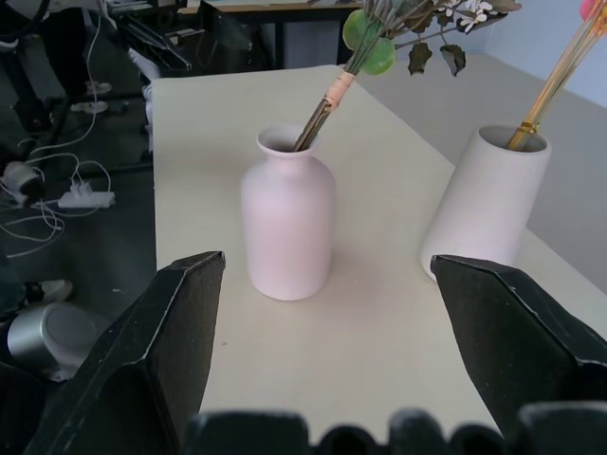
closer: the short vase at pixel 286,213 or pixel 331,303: The short vase at pixel 286,213
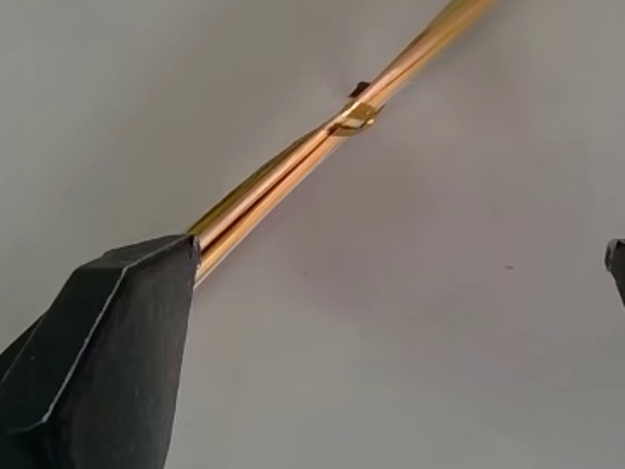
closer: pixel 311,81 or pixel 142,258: Pixel 142,258
